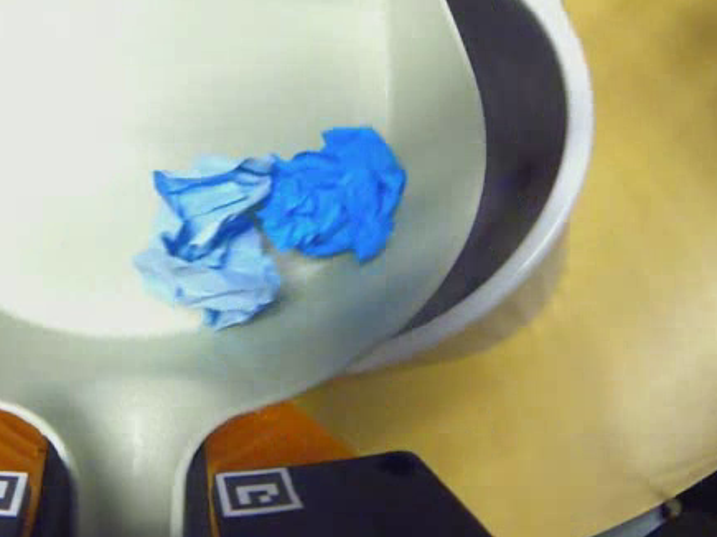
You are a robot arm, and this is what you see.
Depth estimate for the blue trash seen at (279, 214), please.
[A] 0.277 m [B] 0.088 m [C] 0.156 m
[C] 0.156 m
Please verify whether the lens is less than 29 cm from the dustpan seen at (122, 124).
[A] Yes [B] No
[A] Yes
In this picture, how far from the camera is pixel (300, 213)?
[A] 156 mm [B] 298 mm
[A] 156 mm
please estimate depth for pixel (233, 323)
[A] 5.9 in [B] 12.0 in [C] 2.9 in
[A] 5.9 in
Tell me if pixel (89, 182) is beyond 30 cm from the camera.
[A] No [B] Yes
[A] No
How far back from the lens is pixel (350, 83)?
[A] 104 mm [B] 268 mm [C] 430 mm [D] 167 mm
[D] 167 mm
